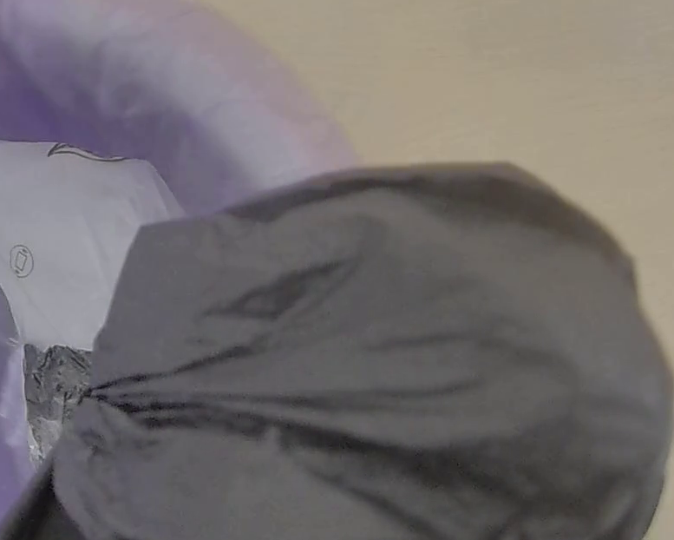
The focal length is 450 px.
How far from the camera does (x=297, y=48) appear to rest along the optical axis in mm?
311

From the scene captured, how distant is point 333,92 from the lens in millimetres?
318

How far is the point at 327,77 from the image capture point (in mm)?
317

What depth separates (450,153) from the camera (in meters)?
0.334

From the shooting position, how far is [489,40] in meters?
0.330

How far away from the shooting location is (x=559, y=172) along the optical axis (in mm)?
347

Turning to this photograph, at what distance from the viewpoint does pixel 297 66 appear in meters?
0.313
